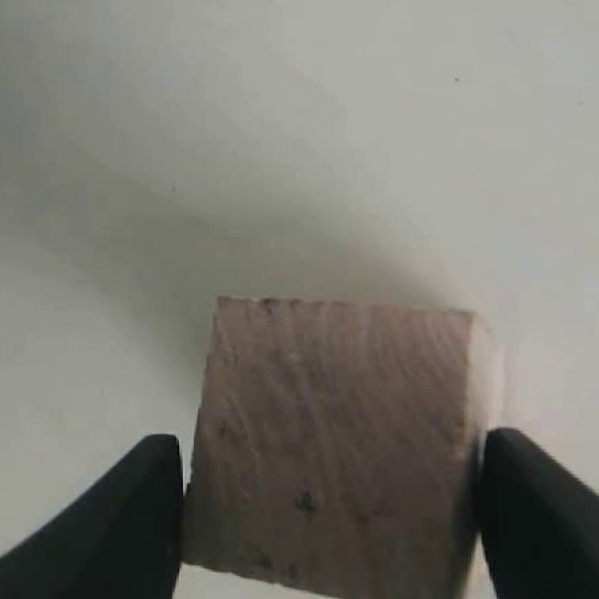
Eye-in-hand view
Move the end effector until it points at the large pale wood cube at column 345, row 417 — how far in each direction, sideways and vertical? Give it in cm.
right by 0.2 centimeters and up by 1.6 centimeters
